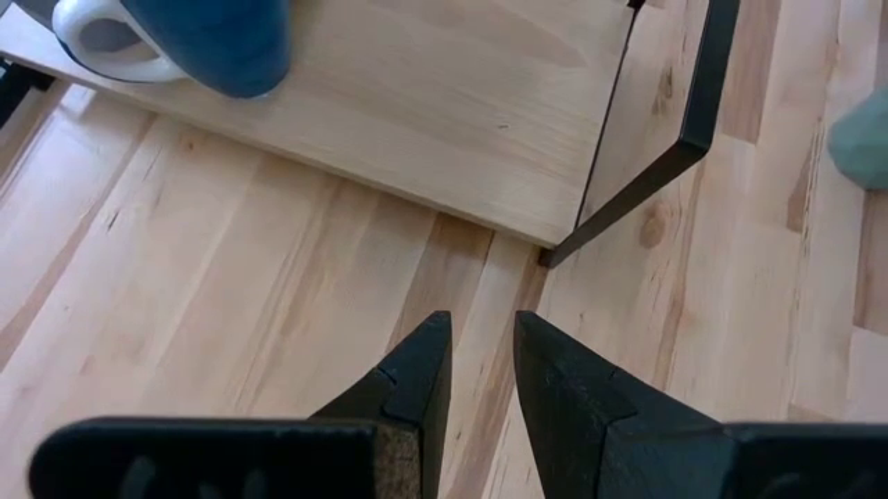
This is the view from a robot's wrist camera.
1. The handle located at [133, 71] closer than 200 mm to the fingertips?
No
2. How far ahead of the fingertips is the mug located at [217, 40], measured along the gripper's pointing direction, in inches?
~6.5 in
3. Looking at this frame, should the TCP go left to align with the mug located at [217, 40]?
Yes
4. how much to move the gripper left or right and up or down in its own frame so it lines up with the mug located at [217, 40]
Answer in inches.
Left: 5.3 in; up: 3.2 in
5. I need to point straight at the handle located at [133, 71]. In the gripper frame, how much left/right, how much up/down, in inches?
Left: 8.4 in; up: 2.7 in
